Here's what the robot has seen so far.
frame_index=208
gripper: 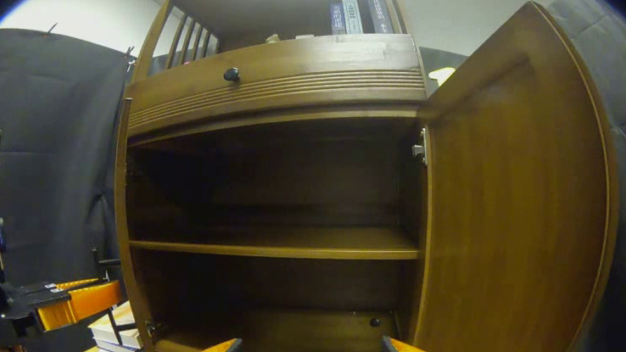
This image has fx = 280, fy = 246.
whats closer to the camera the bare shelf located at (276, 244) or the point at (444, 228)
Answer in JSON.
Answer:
{"answer": "point at (444, 228)"}
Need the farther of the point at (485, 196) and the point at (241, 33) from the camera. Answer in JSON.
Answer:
{"answer": "point at (241, 33)"}
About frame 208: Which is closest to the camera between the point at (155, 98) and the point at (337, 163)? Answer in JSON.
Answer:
{"answer": "point at (155, 98)"}
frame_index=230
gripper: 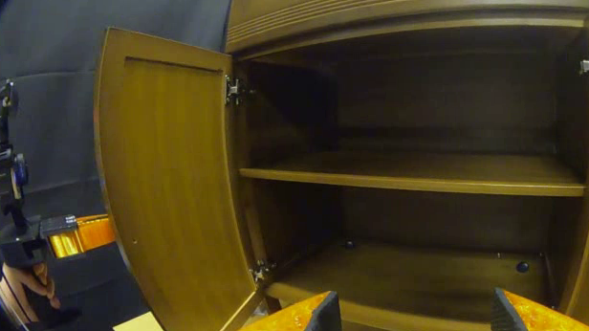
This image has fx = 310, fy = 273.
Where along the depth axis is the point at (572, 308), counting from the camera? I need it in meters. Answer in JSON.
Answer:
{"answer_m": 0.214}
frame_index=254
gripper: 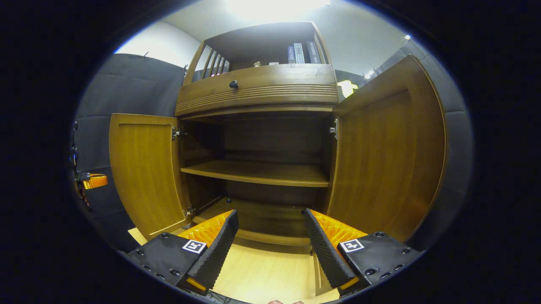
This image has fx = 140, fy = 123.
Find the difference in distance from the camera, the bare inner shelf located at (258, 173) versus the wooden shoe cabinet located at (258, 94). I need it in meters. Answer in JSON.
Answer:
{"answer_m": 0.111}
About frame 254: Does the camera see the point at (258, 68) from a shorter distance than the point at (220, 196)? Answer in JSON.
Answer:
{"answer": true}
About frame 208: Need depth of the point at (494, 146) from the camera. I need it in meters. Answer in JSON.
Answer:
{"answer_m": 0.181}
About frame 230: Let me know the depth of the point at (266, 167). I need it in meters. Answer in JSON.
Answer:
{"answer_m": 0.522}
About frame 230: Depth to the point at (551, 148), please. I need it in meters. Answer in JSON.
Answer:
{"answer_m": 0.455}
